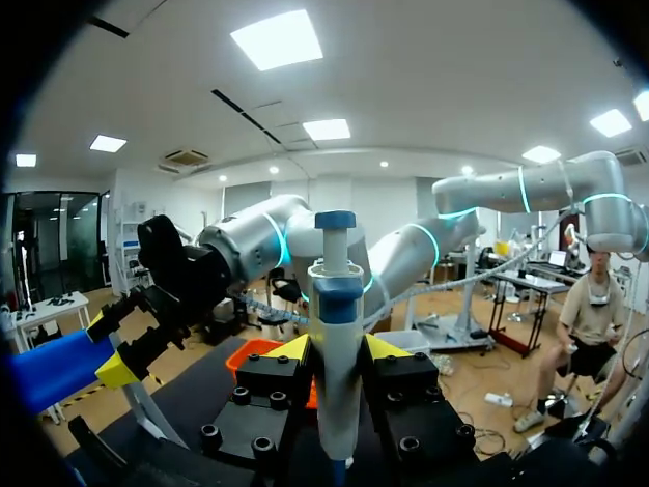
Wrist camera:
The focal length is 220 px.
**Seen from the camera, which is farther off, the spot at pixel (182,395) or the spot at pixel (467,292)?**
spot at pixel (467,292)

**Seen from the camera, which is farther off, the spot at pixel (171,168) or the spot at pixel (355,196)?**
spot at pixel (355,196)

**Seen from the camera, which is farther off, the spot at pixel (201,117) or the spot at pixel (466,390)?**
spot at pixel (201,117)

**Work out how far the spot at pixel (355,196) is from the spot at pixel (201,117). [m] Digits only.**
3.83

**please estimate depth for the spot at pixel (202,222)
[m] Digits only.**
5.38

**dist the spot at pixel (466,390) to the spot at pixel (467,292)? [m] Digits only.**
1.10

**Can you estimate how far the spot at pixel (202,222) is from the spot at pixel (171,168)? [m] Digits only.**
2.06

